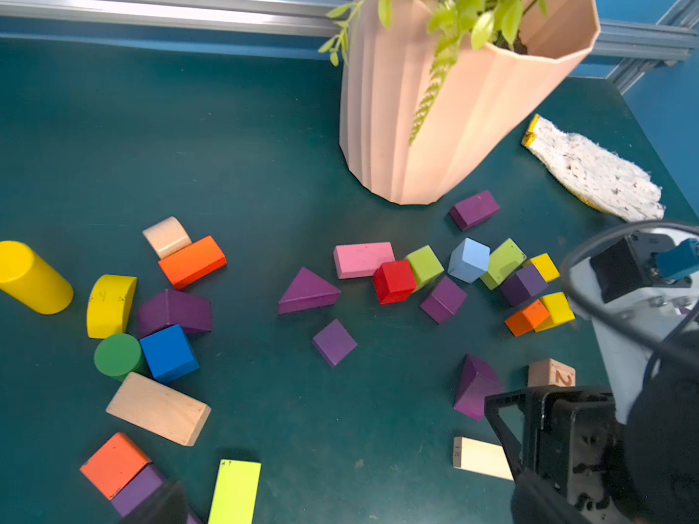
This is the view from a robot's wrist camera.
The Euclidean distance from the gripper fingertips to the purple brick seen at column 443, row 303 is 24.4 cm.
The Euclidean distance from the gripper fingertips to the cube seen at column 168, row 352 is 19.9 cm.
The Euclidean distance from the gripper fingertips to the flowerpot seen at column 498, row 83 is 25.4 cm.
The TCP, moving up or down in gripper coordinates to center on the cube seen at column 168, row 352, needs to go 5.6 cm down.
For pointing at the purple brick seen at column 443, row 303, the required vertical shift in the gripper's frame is down.
